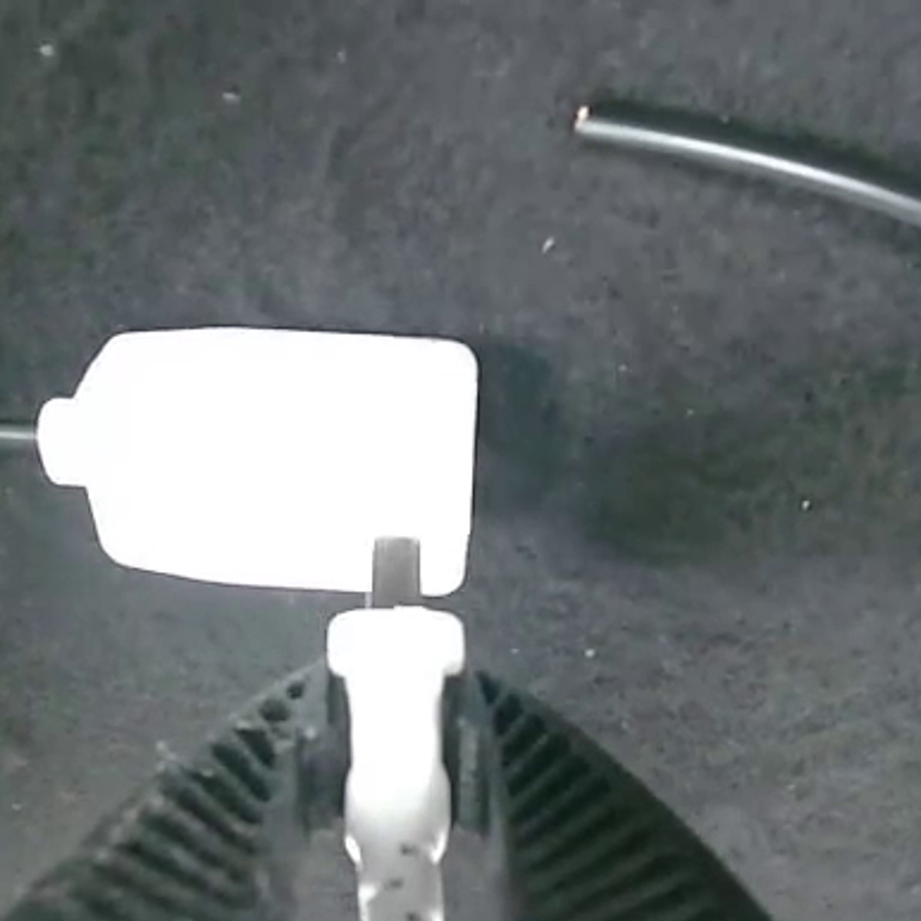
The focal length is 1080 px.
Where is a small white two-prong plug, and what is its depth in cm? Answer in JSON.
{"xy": [399, 764], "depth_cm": 12.4}
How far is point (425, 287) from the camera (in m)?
0.135
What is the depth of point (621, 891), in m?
0.095
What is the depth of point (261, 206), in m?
0.130
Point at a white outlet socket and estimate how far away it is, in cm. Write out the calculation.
Location: (280, 452)
Edge pixels: (38, 447), (472, 469)
Span in the image = √((472 − 38)² + (469 − 447)²) = 435 px
Actual span ≈ 5.3 cm
Depth = focal length × actual span / span in the image = 1080 × 5.3 / 435 = 13.2 cm
